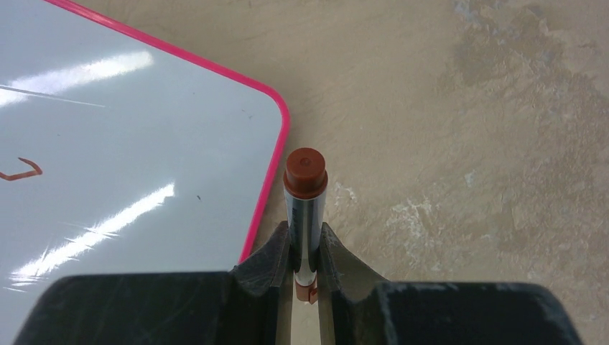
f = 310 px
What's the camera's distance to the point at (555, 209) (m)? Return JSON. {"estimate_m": 0.214}
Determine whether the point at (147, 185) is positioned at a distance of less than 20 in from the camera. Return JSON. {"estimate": true}
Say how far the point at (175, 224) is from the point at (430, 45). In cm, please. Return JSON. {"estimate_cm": 23.6}
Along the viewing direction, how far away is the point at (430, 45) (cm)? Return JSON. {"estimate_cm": 25.2}
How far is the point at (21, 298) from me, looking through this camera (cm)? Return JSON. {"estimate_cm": 17.2}
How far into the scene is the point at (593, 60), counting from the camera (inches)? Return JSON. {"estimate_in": 9.0}
